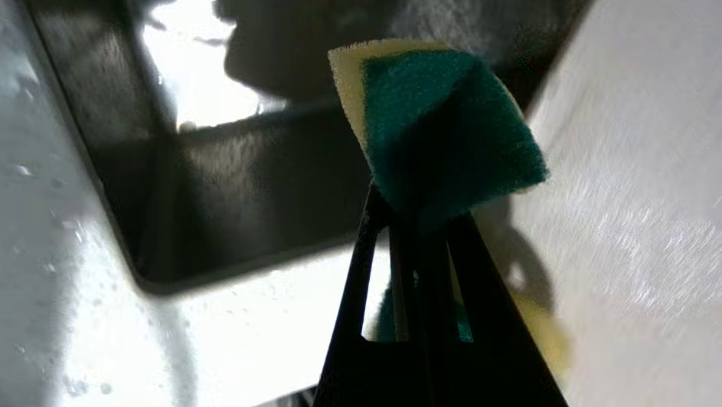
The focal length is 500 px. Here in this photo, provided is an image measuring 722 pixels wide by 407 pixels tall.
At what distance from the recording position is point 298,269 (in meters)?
0.28

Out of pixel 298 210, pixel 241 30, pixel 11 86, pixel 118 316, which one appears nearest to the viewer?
pixel 11 86

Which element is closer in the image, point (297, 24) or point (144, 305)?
point (144, 305)

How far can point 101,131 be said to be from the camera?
26.1 cm

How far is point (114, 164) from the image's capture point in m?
0.27

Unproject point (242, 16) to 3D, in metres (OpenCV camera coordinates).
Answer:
(-0.098, -0.154, 0.410)

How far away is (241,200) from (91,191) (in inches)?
4.71

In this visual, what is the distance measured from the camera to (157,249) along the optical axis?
0.955ft

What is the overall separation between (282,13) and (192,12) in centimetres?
7.3

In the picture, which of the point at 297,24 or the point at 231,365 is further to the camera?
the point at 297,24

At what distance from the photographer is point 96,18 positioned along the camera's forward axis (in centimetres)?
30.7

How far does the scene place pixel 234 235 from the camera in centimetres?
30.6

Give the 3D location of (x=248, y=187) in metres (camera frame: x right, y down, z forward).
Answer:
(-0.082, -0.011, 0.358)

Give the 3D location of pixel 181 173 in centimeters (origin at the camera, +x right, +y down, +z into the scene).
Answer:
(-13.8, -2.3, 38.2)

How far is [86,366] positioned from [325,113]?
0.933 feet

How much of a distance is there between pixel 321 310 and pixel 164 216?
0.394ft

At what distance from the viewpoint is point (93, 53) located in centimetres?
28.2

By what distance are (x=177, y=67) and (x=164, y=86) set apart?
19 mm

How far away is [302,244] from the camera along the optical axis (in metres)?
0.29

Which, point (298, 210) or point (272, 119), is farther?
point (272, 119)

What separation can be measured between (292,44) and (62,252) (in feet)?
0.88

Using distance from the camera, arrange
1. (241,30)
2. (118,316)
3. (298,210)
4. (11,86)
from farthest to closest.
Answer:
(241,30) → (298,210) → (118,316) → (11,86)

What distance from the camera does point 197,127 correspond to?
0.43m
